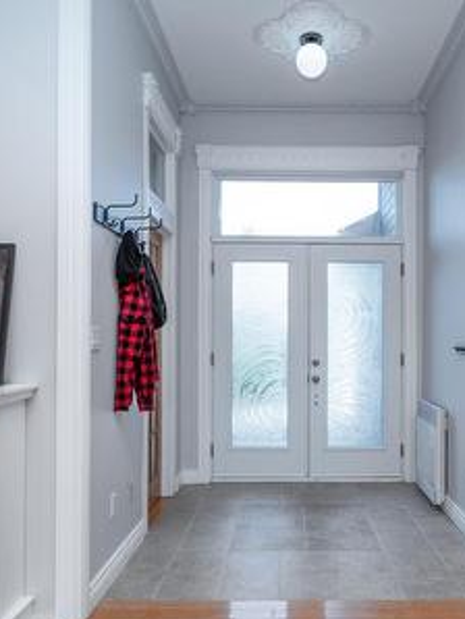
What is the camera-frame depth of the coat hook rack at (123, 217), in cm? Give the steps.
Opposite edges: (93, 220), (153, 210)
Actual span across the line of sight: about 29.1 cm
Span in pixels = sqrt((153 - 93)^2 + (220 - 210)^2) = 61 px
Focal length: about 550 px
Distance = focal length * actual span / span in pixels = 550 * 29.1 / 61 = 262.4 cm
